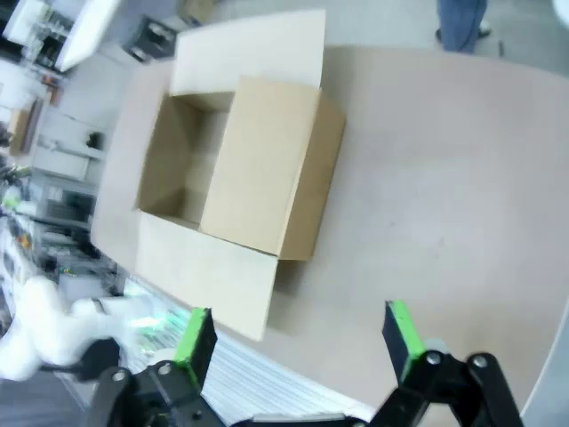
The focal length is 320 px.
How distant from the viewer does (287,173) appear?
427mm

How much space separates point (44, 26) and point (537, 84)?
20.008ft

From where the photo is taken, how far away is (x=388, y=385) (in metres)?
0.43

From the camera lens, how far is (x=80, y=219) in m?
2.24

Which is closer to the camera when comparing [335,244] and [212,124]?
[335,244]

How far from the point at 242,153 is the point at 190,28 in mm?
2434

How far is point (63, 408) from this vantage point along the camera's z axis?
2.49 meters

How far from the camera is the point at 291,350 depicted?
0.52 m

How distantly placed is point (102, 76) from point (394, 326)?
4.05 metres

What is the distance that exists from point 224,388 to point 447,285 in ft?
2.10

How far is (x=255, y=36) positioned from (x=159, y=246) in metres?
0.42

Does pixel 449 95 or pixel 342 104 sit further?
pixel 342 104

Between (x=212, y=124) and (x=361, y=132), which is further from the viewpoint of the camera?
(x=212, y=124)

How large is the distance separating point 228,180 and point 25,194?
2438 mm

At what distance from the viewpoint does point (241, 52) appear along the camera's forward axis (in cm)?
49.8

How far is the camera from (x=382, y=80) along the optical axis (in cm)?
48.6

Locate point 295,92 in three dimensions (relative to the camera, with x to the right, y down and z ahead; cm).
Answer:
(1.5, -17.9, 42.4)

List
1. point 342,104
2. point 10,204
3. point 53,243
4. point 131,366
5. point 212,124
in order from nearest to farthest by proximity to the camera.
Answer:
1. point 342,104
2. point 212,124
3. point 131,366
4. point 10,204
5. point 53,243

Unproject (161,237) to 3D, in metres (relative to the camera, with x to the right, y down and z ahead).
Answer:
(-0.233, 0.032, 0.577)

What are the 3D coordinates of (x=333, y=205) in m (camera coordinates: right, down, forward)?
(0.078, -0.025, 0.510)

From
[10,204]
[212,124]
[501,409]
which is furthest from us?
[10,204]

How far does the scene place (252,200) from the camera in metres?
0.44

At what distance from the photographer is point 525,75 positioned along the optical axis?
14.28 inches
